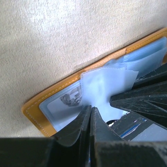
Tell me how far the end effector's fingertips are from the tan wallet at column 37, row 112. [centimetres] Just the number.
5.1
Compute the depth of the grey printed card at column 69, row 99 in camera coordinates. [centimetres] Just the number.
13.1
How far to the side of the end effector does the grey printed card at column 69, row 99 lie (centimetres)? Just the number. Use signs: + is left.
1.8
